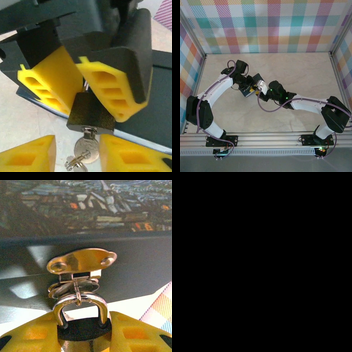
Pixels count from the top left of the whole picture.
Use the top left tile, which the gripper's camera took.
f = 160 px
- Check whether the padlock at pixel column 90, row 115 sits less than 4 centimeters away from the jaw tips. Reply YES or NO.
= YES
